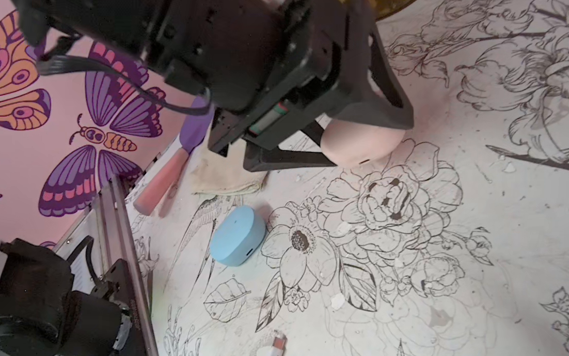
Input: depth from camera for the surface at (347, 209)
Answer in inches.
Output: It's about 11.7 in away.
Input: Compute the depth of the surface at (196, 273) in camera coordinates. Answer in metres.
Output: Looks like 0.367 m.
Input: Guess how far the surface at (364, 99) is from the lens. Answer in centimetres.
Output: 17.6 cm or so.
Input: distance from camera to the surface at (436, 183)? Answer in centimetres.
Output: Around 26.2 cm.
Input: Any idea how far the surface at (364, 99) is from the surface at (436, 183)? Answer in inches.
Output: Best guess: 4.7 in.
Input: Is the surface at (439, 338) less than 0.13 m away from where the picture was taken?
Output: No
